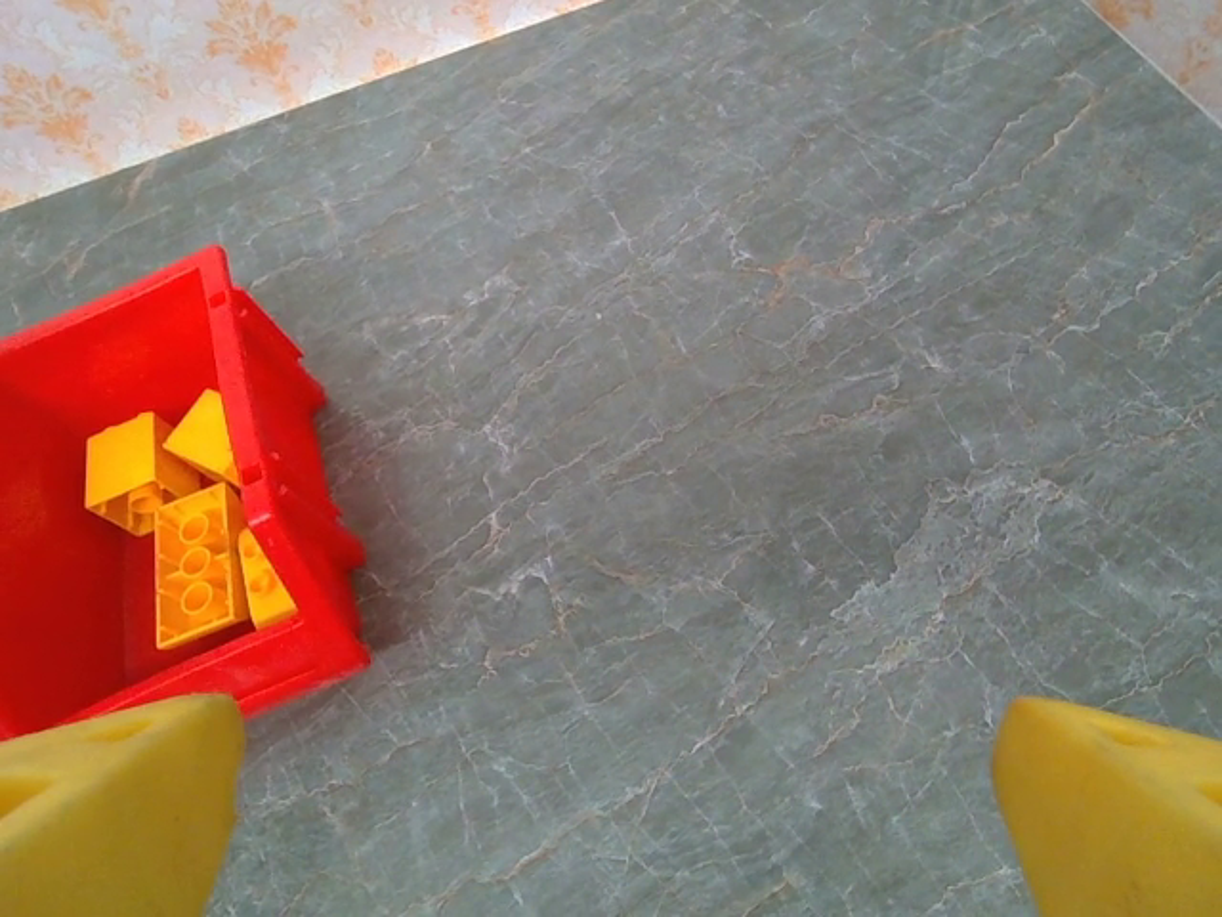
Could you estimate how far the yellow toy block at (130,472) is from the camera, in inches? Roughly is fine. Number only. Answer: 12
